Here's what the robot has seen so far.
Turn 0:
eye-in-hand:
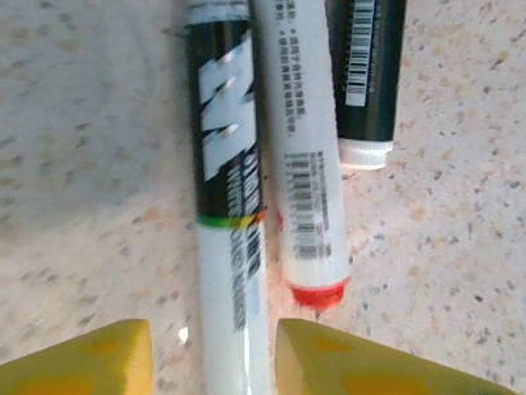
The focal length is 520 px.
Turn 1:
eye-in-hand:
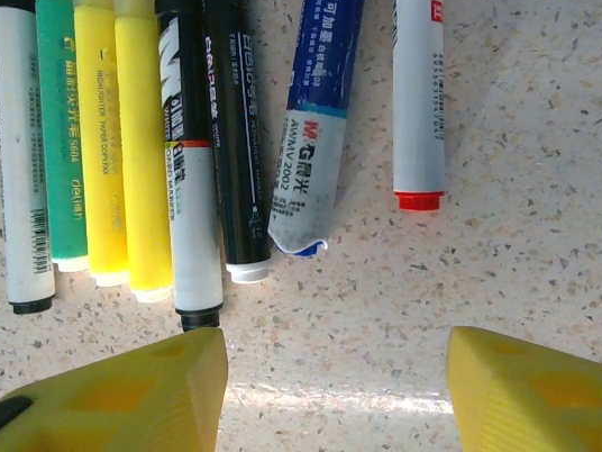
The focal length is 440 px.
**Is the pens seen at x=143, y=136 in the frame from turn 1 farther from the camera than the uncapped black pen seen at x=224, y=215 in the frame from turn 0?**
yes

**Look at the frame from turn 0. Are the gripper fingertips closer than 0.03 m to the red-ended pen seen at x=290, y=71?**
no

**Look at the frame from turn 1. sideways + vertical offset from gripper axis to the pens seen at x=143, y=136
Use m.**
0.066 m left; 0.021 m up

